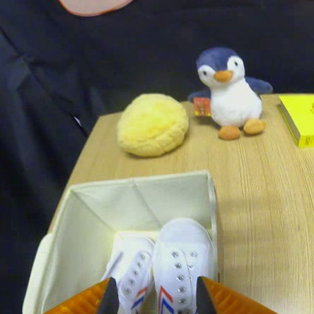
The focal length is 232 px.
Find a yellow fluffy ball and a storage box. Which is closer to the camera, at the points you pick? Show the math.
Yellow fluffy ball: at (153, 124), depth ≈ 45.9 cm
Storage box: at (62, 244), depth ≈ 27.1 cm
Comparison: 27.1 < 45.9
Closer to the camera: storage box
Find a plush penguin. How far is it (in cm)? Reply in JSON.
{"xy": [230, 93], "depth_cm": 43.8}
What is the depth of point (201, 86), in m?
0.711
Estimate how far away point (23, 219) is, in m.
0.832
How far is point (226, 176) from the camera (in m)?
0.443
